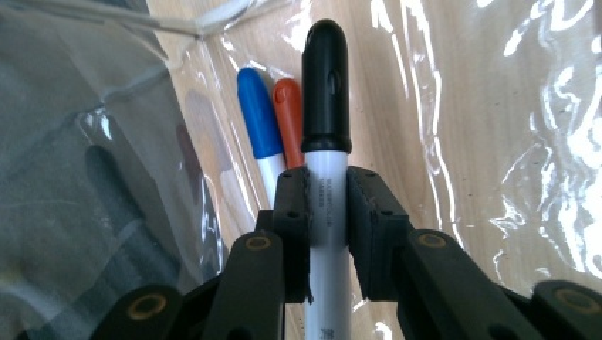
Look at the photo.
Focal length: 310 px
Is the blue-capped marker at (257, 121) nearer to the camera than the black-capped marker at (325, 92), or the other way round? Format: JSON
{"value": "black-capped marker"}
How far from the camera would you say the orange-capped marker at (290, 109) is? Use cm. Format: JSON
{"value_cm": 15.4}
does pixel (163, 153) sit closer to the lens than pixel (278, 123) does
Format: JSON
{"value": false}
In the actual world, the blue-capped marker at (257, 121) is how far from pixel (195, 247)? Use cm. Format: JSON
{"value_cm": 10.7}
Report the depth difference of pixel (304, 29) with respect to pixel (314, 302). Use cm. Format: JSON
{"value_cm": 6.2}
